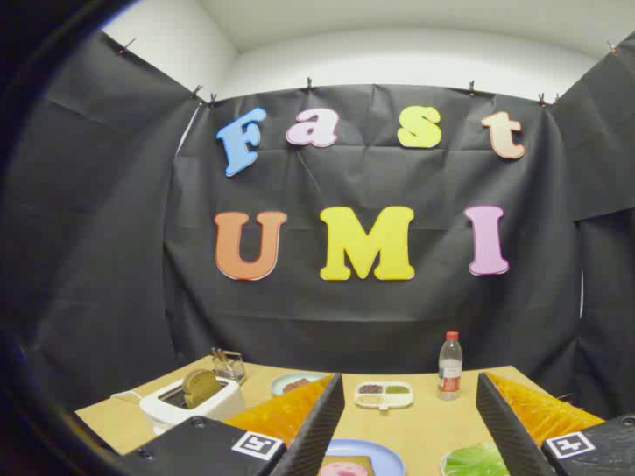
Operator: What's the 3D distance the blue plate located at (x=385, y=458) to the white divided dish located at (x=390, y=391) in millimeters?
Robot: 337 millimeters.
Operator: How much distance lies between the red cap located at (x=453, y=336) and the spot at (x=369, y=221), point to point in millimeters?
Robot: 590 millimeters.
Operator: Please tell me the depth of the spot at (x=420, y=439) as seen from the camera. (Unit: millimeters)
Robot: 413 millimeters.
